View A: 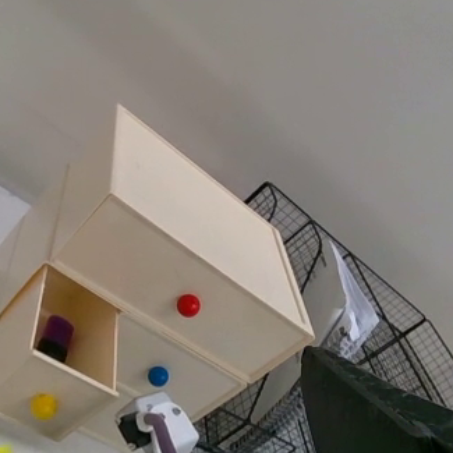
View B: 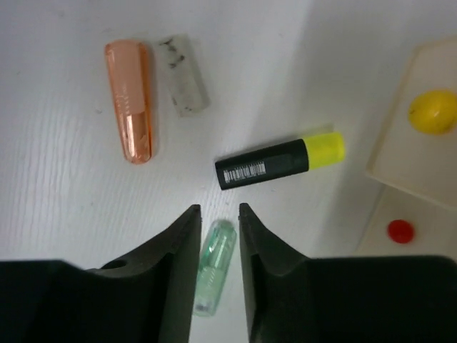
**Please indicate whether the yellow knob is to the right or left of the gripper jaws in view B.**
Right

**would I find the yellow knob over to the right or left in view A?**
Left

